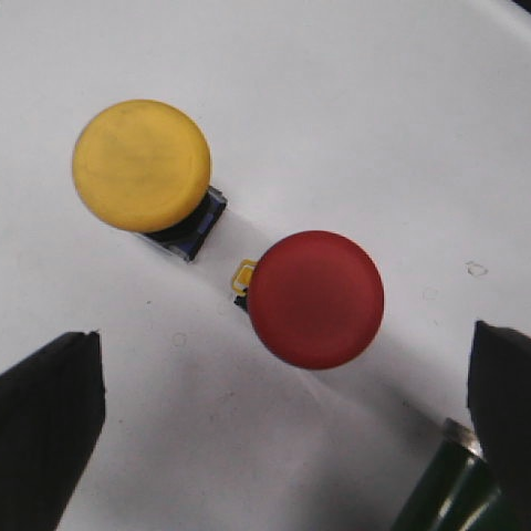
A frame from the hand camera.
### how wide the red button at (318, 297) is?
1.5in

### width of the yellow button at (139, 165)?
1.5in

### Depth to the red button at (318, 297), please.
5.9in

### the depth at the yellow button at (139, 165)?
5.9in

